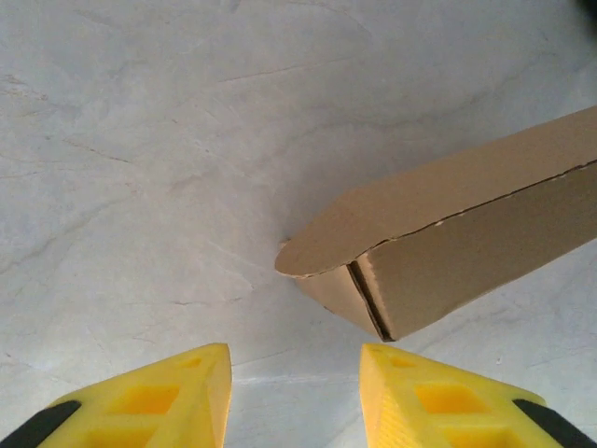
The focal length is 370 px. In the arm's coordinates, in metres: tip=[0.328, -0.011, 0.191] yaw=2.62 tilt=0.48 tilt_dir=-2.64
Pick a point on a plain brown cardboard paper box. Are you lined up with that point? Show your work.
Plain brown cardboard paper box: at (384, 274)
Where the gripper would land: (230, 263)
Gap right in the picture: about 0.038 m
Gap up in the picture: about 0.017 m (measured in the arm's xy plane; from this camera angle, the point appears below the landing spot)
Picture right, in the arm's axes = (cos(yaw), sin(yaw)) = (cos(2.62), sin(2.62)) = (-0.867, 0.498)
Picture up, in the arm's axes = (-sin(yaw), cos(yaw)) = (-0.498, -0.867)
Move = gap right * picture right + gap up * picture up = 0.038 * (-0.867, 0.498) + 0.017 * (-0.498, -0.867) = (-0.041, 0.004) m
Target = tip + move = (0.328, -0.011) + (-0.041, 0.004) = (0.287, -0.007) m
Distance to move = sqrt((-0.041)^2 + 0.004^2) = 0.041 m
Lined up (within 0.02 m)? 0.041 >= 0.02, so no
